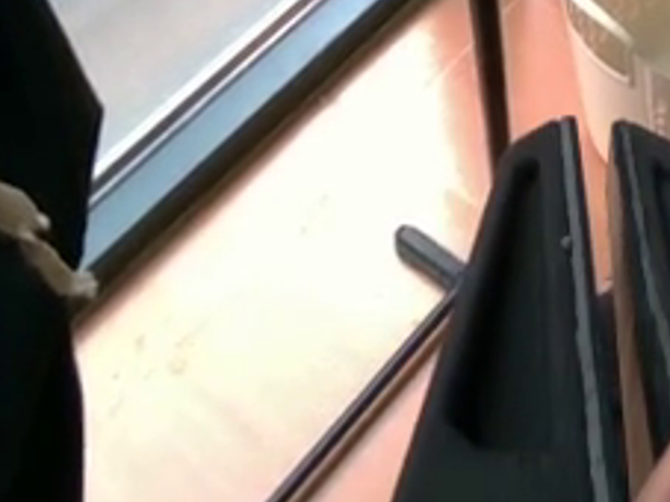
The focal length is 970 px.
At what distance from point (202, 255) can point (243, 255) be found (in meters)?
0.057

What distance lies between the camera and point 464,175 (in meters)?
1.361

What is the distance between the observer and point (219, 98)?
1.408 m

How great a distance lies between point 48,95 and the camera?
0.443 meters

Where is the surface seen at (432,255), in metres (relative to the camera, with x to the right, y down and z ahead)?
(0.132, 0.005, 1.281)

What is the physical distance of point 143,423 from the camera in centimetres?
128.3

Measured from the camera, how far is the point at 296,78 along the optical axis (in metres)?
1.409

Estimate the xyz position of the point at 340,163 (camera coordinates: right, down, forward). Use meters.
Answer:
(0.013, -0.126, 1.399)

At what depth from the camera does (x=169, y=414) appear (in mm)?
1279

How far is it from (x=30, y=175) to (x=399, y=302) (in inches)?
35.15

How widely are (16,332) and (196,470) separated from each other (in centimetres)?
86.0

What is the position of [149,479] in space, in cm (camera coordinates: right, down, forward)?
(-21.6, 27.5, 124.5)

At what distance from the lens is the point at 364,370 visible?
1.257 m

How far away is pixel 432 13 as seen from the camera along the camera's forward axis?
1.487 metres

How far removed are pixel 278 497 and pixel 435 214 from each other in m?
0.426

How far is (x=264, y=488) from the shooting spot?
120.8 cm
